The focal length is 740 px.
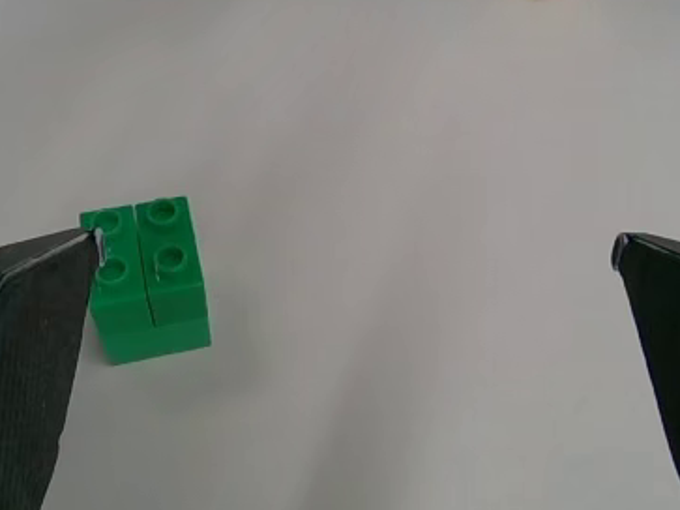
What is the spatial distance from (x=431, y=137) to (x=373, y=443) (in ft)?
0.397

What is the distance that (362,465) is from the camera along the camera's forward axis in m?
0.208

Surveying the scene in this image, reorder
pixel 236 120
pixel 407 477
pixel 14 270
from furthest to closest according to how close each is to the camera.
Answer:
pixel 236 120 > pixel 407 477 > pixel 14 270

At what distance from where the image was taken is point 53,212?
245mm

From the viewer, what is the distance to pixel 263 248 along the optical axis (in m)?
0.243

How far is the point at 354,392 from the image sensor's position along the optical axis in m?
0.220

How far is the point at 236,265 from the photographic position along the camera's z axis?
23.8cm

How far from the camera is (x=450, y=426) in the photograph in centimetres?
21.5

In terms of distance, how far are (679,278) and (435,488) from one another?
5.22 inches

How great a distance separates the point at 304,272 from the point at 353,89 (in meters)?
0.088

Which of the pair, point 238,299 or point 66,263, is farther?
point 238,299

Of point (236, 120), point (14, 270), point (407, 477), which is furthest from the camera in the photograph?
point (236, 120)

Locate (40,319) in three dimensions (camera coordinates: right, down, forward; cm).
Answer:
(-3.2, 0.7, 7.9)

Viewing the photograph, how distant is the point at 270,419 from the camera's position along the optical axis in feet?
0.697

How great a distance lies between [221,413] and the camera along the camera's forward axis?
8.31 inches

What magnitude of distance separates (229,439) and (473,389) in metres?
0.072

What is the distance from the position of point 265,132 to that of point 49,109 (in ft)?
0.271

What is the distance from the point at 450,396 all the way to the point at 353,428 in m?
0.030

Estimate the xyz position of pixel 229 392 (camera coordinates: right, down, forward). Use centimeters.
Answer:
(-3.2, 3.9, 21.4)

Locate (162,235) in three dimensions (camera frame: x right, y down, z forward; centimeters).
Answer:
(-4.8, -0.5, 19.8)

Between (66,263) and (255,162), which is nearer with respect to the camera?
(66,263)

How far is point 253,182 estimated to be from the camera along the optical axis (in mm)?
258

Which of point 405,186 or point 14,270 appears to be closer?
point 14,270
